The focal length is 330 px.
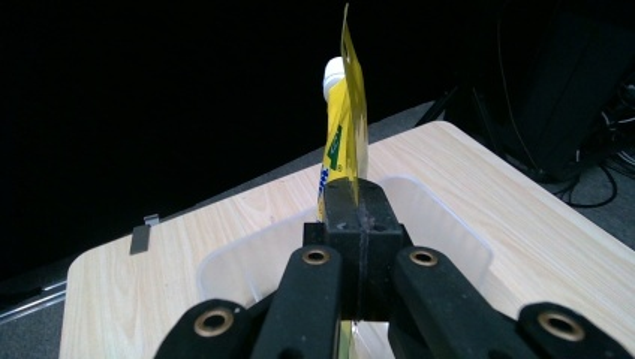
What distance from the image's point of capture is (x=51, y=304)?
3.467 ft

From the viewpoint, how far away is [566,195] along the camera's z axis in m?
1.29

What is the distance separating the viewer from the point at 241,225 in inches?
17.08

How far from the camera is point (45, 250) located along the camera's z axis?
913mm

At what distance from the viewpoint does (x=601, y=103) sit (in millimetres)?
1035

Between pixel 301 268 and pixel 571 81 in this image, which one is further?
pixel 571 81

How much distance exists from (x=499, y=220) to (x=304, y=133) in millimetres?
794

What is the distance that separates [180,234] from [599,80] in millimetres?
1271

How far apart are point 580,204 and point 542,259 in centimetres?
117.6

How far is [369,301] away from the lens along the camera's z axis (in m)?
0.08

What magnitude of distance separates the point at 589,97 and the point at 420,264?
52.97 inches

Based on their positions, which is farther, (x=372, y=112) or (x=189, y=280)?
(x=372, y=112)

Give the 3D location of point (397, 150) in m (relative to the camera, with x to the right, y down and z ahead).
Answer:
(0.128, -0.047, 0.521)

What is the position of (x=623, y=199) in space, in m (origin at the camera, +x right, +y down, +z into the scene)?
(1.191, 0.078, 1.258)

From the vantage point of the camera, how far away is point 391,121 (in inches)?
52.75

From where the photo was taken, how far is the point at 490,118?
136.9 centimetres

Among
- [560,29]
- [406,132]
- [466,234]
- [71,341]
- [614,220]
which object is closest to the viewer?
[466,234]

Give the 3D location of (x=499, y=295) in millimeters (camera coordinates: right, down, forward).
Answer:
(192, 122, 342)

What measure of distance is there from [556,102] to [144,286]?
1.36 m

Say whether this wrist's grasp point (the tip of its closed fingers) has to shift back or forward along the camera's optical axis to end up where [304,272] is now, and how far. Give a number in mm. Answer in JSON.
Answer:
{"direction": "back", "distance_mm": 48}

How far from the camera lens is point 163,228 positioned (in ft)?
1.44

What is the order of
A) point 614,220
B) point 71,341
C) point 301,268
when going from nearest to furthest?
point 301,268
point 71,341
point 614,220

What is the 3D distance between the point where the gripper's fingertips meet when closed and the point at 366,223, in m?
0.03

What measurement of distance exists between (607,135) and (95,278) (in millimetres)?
1672

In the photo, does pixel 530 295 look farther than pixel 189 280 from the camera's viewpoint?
No

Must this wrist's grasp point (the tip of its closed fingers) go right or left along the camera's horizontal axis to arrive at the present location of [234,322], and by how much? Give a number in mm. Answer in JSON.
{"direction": "left", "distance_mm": 23}

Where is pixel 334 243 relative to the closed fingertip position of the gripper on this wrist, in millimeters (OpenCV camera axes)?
(-5, 8, -35)
